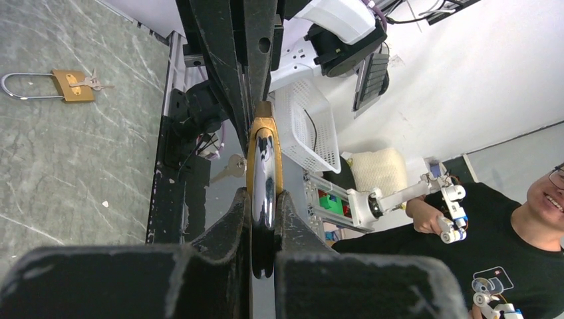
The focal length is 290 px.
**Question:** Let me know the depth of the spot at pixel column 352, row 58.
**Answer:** 490 millimetres

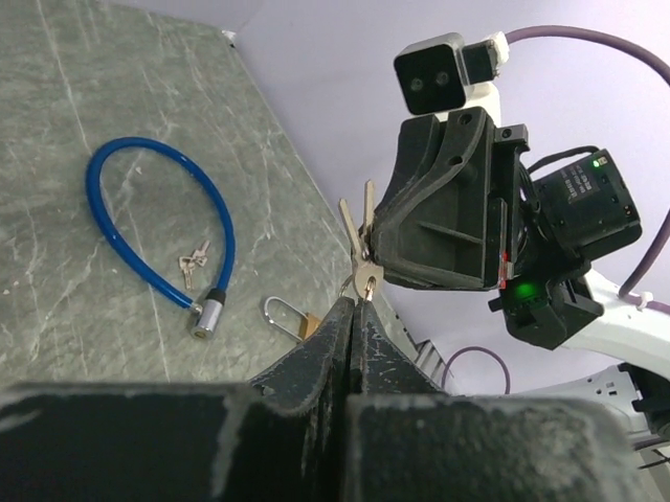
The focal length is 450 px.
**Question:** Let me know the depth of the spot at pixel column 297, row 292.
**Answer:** 668 millimetres

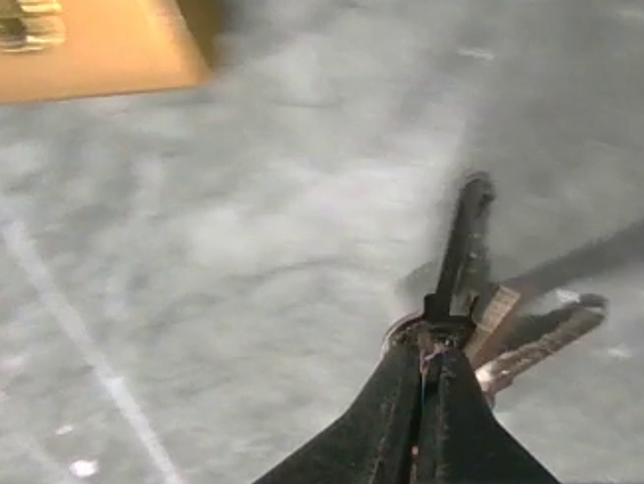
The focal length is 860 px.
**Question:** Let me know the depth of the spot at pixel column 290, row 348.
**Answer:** 179 millimetres

